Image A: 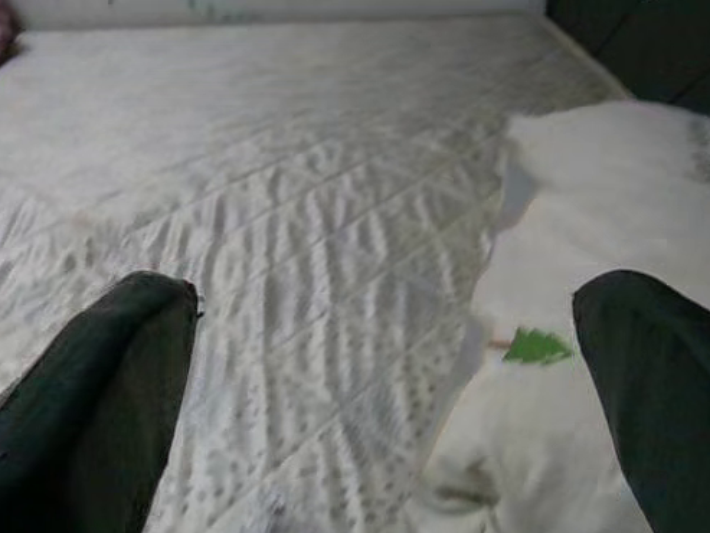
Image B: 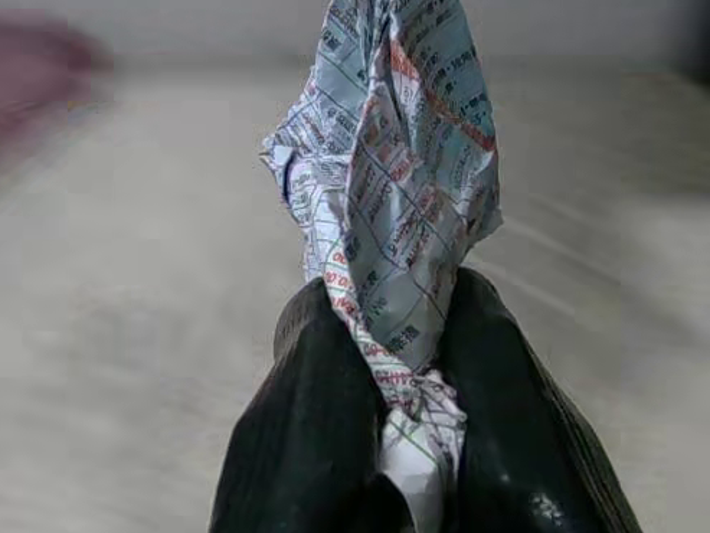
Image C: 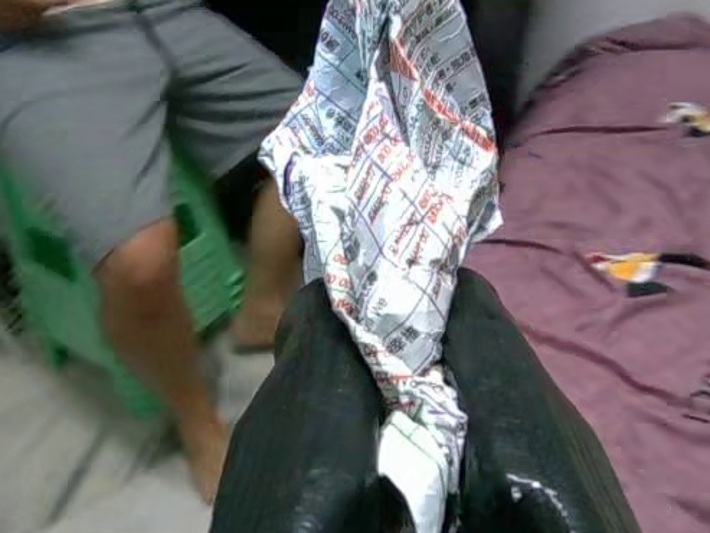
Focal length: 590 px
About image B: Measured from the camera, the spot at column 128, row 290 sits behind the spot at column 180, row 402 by 0.136 m.
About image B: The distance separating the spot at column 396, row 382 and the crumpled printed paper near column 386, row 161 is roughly 0.032 m.
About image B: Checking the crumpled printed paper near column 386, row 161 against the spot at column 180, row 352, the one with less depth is the crumpled printed paper near column 386, row 161.
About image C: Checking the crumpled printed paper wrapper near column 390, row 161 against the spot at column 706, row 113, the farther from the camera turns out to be the spot at column 706, row 113.
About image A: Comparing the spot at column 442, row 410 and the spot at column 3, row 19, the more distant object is the spot at column 3, row 19.
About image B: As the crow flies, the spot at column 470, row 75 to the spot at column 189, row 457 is 0.431 m.
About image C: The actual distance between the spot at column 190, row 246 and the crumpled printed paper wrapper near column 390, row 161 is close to 0.951 m.
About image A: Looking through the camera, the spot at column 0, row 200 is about 0.793 m away.
